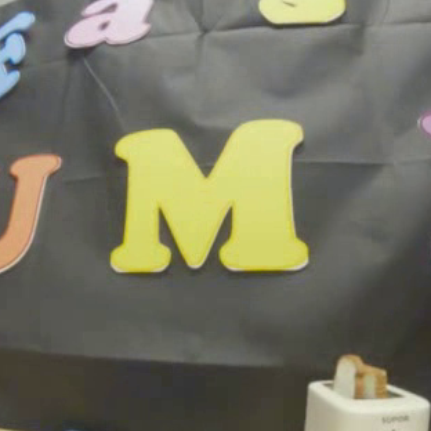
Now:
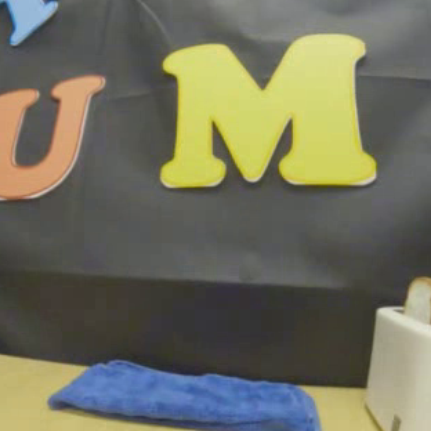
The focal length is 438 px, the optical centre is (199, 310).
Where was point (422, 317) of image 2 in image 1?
[346, 391]
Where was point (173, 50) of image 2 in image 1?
[125, 133]
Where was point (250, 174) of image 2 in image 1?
[193, 261]
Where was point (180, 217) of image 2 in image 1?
[128, 300]
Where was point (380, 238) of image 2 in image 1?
[312, 318]
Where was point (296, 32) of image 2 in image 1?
[239, 117]
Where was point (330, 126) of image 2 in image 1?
[267, 214]
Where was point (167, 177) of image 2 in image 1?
[117, 262]
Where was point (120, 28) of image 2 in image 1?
[77, 105]
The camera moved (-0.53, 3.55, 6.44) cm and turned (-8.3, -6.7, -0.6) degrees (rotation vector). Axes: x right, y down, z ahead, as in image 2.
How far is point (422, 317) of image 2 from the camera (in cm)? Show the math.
In image 1: (346, 391)
Lens distortion: too large to triangulate
Depth by eye ~ 49.5 cm
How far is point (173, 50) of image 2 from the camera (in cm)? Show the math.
In image 1: (125, 133)
Lens distortion: too large to triangulate
Depth by eye ~ 68.5 cm
